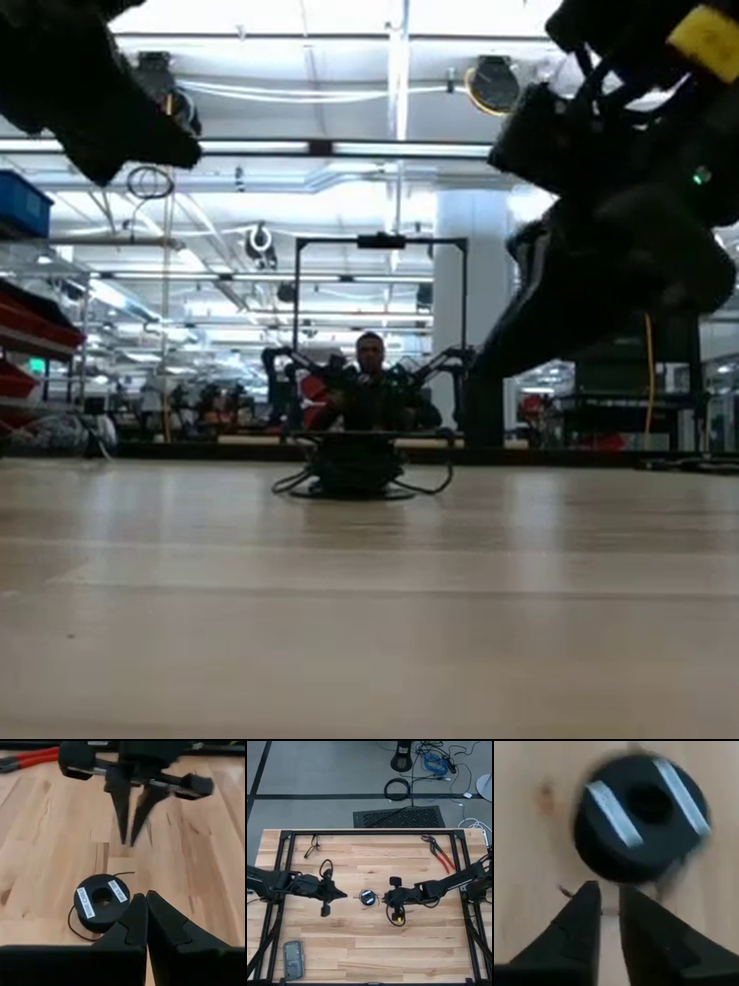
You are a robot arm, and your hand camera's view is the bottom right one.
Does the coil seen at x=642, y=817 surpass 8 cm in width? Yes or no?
no
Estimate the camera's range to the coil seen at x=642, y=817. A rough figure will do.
approximately 16 cm
